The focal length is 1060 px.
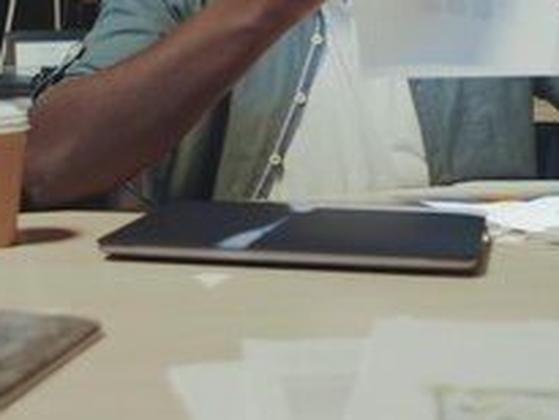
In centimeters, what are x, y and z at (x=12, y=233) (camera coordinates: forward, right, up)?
(103, -26, -2)

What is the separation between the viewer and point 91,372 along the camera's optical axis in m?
0.67

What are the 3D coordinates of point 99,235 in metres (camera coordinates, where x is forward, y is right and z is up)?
(1.07, -0.18, -0.03)

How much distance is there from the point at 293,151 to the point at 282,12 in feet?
1.48

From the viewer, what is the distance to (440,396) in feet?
1.93

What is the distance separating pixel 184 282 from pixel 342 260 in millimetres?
135

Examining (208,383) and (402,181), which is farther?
(402,181)

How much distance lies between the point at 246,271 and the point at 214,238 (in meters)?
0.08

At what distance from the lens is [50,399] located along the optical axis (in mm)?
630

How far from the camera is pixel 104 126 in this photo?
1.24 meters

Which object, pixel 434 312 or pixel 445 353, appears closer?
pixel 445 353

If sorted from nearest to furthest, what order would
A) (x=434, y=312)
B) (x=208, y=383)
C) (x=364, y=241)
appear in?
(x=208, y=383) → (x=434, y=312) → (x=364, y=241)

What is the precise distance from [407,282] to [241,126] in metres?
0.74

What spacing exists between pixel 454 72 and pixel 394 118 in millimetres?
632

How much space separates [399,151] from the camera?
165 cm

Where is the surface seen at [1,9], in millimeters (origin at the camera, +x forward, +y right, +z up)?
(3990, -1060, 763)

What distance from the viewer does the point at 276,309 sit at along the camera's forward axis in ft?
2.63

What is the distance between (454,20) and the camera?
1.02 m

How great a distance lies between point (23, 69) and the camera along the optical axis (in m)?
2.70

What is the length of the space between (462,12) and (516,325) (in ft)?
1.29

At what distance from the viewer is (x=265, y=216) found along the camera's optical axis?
108 centimetres

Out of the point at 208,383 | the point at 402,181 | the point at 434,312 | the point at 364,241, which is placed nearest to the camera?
the point at 208,383

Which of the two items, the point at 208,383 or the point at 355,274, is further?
the point at 355,274
